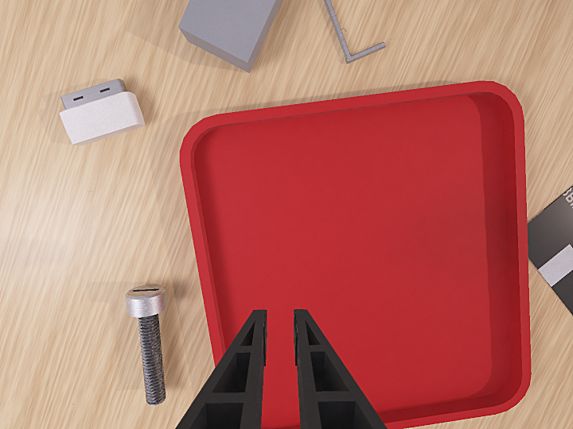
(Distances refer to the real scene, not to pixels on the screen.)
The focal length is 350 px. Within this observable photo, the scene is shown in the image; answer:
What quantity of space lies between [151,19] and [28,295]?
0.599 feet

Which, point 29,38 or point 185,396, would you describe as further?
point 185,396

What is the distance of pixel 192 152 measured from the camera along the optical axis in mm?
202

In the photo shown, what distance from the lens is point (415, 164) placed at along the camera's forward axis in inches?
8.44

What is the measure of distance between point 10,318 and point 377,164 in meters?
0.247

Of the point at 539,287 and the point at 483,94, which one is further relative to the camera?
the point at 539,287

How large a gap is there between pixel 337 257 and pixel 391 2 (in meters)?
0.154

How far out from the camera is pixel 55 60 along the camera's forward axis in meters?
0.199

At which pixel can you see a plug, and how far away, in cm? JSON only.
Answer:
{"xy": [100, 112], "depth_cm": 19.3}

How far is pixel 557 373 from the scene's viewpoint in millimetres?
243

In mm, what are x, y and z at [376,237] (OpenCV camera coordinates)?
(57, 15, 220)

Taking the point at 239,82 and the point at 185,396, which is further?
the point at 185,396

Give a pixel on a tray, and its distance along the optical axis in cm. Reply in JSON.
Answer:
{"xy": [372, 244], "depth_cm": 22.0}

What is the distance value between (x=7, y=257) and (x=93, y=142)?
0.089 metres

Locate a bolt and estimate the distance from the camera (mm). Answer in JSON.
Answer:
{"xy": [146, 311], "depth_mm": 200}

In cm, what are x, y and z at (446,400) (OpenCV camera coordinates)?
(10.9, 12.7, 23.9)

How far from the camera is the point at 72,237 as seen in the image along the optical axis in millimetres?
214

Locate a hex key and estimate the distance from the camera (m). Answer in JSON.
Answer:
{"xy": [343, 41], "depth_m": 0.202}

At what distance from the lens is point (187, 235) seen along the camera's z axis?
217 mm

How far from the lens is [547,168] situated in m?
0.222

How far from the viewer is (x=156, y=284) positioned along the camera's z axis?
0.218 m
